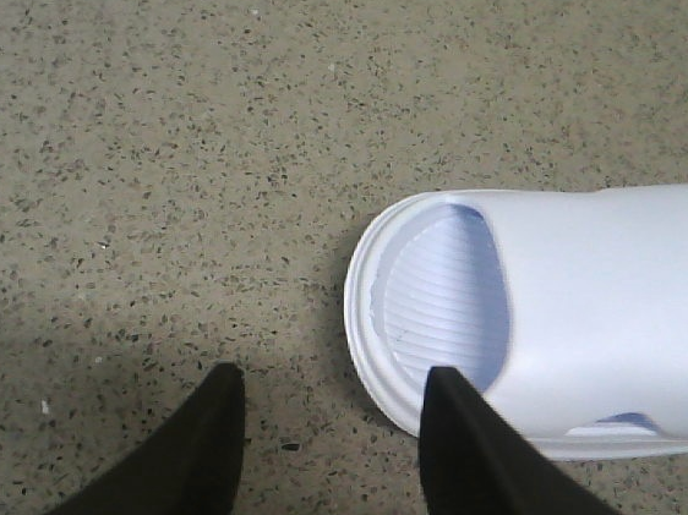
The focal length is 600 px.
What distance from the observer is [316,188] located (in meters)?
0.240

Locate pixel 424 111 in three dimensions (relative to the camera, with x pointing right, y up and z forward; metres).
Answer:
(0.036, 0.066, 0.271)

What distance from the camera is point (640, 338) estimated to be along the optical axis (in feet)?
0.617

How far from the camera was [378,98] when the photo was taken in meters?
0.268

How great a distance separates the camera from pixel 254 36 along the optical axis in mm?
265

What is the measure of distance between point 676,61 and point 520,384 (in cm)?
24.4

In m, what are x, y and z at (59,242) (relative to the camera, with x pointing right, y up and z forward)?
(-0.097, 0.005, 0.206)

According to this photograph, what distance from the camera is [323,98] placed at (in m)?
0.260

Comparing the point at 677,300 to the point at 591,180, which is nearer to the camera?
the point at 677,300

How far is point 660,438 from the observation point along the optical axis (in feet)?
0.656

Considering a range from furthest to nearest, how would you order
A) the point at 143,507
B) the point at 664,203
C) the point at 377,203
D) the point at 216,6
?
1. the point at 216,6
2. the point at 377,203
3. the point at 664,203
4. the point at 143,507

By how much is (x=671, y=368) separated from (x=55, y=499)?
0.184m

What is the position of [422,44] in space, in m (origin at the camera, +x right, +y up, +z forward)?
(0.038, 0.103, 0.289)

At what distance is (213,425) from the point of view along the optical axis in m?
0.088

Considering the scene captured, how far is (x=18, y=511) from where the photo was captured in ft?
0.564

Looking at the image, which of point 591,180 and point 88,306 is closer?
point 88,306

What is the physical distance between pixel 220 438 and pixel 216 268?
130 millimetres

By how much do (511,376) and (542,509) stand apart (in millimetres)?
112

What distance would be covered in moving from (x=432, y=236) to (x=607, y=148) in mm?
126

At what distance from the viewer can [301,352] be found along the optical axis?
0.211 meters

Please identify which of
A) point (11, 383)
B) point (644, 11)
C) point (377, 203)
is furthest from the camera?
point (644, 11)

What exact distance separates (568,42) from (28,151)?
262 mm
